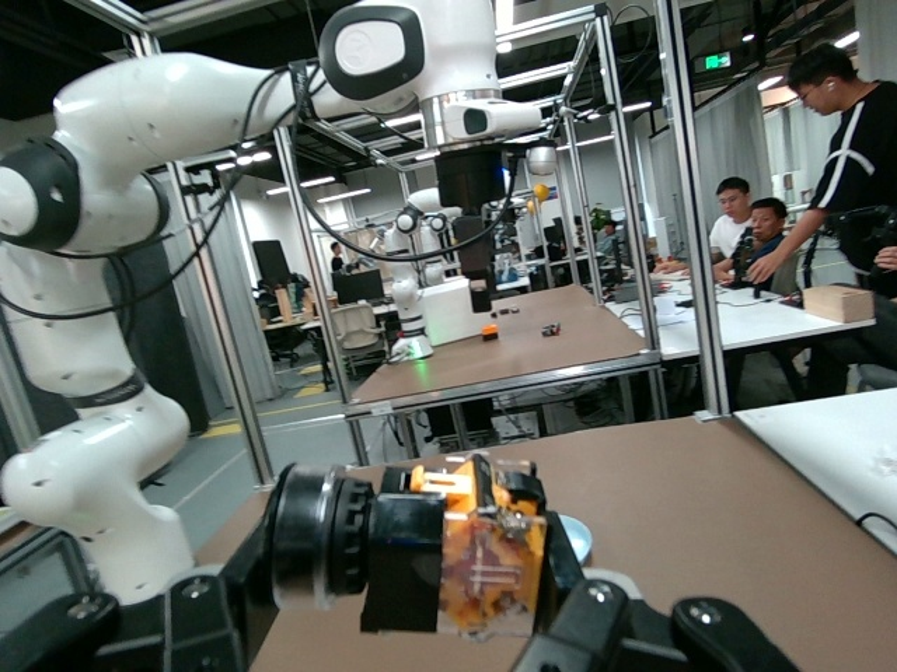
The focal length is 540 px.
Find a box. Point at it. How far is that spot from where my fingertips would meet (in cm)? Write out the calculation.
Where the fingertips would meet: at (416, 535), depth: about 16.4 cm
Box: at (833, 301), depth: about 193.7 cm
Forward = object depth - fingertip depth = 193.7 - 16.4 = 177.3 cm
Right of the fingertips: about 138.5 cm
Down from the fingertips: about -19.2 cm
Total distance = sqrt(forward^2 + right^2 + down^2) = sqrt(177.3^2 + 138.5^2 + (-19.2)^2) = 225.8 cm
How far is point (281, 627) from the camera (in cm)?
82.8
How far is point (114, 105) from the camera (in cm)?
57.8
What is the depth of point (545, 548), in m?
0.130
